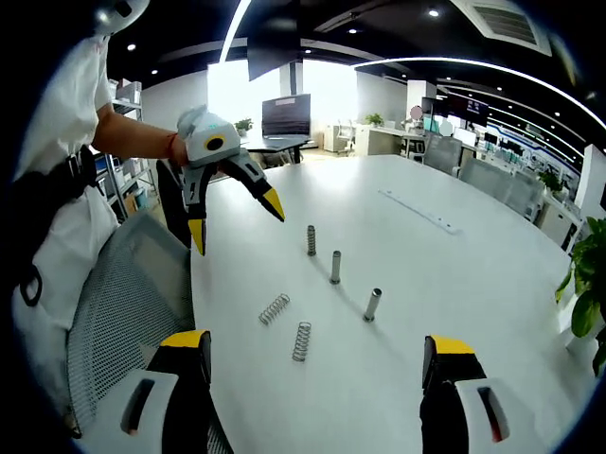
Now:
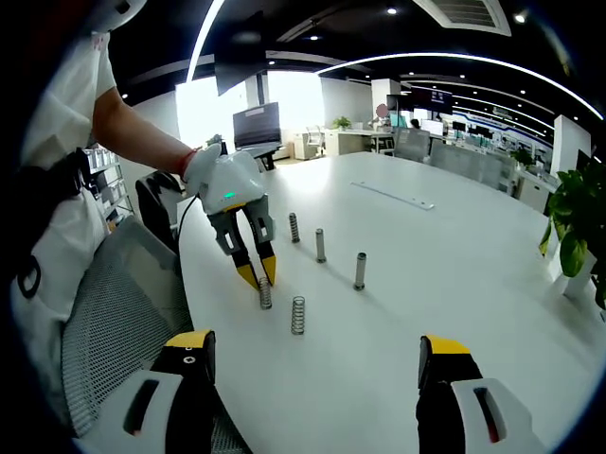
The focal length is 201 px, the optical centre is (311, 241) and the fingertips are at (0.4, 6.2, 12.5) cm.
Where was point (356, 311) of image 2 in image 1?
[363, 344]
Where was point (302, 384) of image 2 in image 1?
[295, 409]
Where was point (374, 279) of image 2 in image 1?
[386, 312]
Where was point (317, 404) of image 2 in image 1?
[306, 429]
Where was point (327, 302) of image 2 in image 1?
[333, 330]
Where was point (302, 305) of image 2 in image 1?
[307, 332]
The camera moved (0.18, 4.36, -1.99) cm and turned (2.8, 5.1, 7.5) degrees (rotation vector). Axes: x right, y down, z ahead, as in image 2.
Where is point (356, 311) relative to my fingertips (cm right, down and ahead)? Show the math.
Match in image 1: (363, 344)
Lens distortion: too large to triangulate
Depth by eye ≈ 24.6 cm
Right of the camera ≈ 5.8 cm
Down from the camera ≈ 9.1 cm
Offset = (right, down, depth) - fingertips = (5.8, 9.1, 24.6) - (0.4, 6.2, 12.5) = (5.4, 2.9, 12.1) cm
Between the fingers? no
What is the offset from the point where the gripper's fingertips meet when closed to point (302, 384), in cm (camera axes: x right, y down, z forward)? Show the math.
Match in image 1: (295, 409)
Lens distortion: too large to triangulate
Depth by eye ≈ 17.0 cm
Right of the camera ≈ -1.0 cm
Down from the camera ≈ 14.7 cm
Offset = (right, down, depth) - fingertips = (-1.0, 14.7, 17.0) - (0.4, 6.2, 12.5) = (-1.4, 8.5, 4.5) cm
Between the fingers? no
